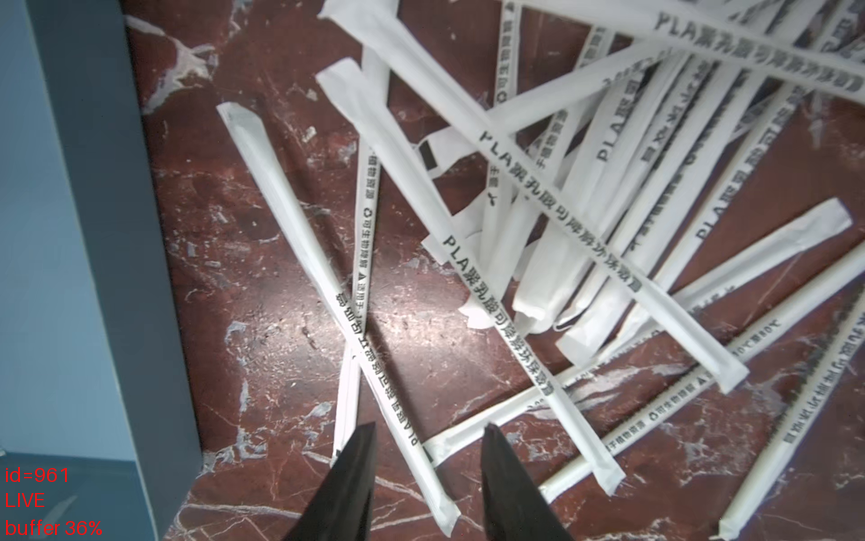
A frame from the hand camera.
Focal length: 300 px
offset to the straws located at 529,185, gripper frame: 4.0cm to the right, 6.1cm up, 6.0cm forward.
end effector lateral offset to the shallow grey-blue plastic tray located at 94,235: 12.8cm to the left.
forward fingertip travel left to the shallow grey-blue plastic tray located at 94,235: 4.5cm.
